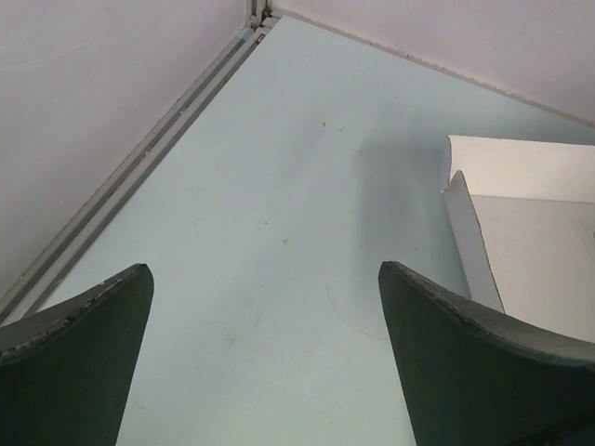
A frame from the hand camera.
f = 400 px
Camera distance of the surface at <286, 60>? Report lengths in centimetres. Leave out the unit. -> 55.3
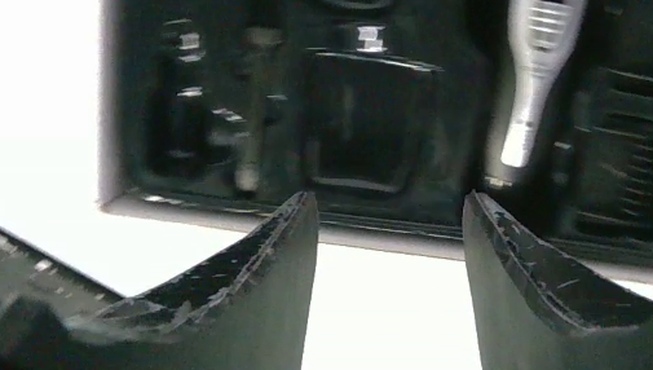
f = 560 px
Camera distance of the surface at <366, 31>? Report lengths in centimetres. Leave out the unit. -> 21.5
